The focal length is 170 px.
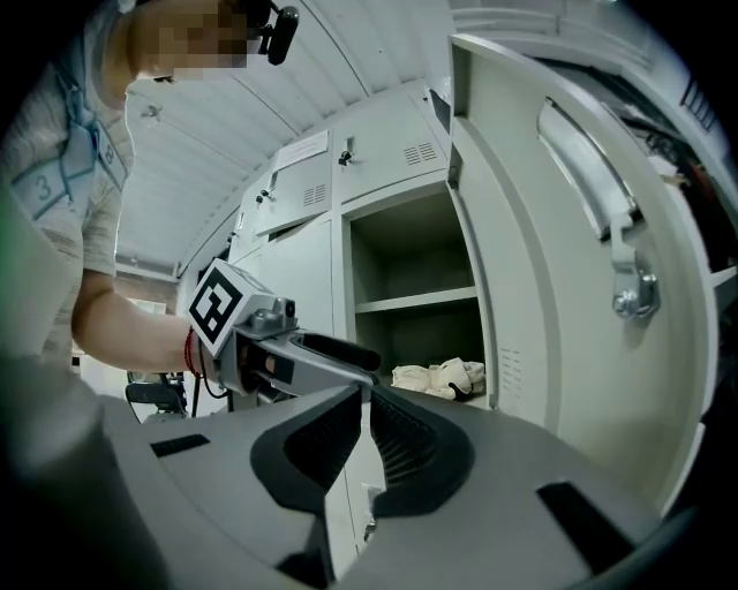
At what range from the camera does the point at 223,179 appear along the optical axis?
4.601 ft

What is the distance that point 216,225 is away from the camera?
1.984 m

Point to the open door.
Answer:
[554, 288]

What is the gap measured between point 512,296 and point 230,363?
0.294m

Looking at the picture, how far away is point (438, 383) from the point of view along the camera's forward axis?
28.6 centimetres

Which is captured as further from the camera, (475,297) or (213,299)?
(475,297)

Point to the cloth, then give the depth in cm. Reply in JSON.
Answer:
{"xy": [438, 377], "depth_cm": 29.7}

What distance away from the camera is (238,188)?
63.41 inches

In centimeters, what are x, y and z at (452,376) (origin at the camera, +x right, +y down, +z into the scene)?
(15.6, 14.8, 28.7)

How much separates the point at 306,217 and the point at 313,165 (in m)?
0.197

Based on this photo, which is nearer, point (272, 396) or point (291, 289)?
point (272, 396)

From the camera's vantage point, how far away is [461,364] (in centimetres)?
29.7

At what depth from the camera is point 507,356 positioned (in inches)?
7.55

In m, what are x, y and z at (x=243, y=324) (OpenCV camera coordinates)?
(-0.102, 0.023, 0.124)

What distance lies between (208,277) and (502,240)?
31.8 cm

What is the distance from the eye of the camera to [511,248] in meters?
0.159

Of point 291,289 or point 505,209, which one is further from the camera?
point 291,289

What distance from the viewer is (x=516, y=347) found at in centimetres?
17.1

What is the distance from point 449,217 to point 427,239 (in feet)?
0.405
